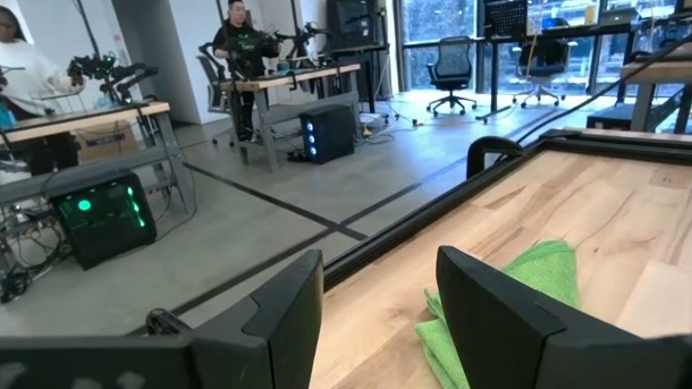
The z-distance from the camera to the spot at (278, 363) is 0.06 metres.
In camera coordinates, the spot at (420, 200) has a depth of 2.53 metres.
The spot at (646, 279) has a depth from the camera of 0.36 metres.
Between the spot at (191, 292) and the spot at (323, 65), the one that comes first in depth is the spot at (191, 292).
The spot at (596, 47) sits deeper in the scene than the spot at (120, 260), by 1.95 metres.
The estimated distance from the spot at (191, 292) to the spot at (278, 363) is 1.99 metres.
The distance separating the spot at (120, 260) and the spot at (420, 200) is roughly 1.95 metres.
